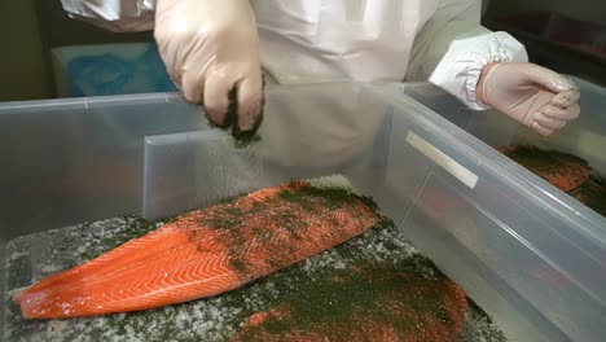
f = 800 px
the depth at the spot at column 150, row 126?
~110.1 cm.
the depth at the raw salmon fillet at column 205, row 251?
~104.4 cm.
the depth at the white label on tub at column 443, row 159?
~111.6 cm.
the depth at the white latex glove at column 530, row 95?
~121.6 cm.
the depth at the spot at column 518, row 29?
~165.2 cm.
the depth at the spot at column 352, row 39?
~117.0 cm.
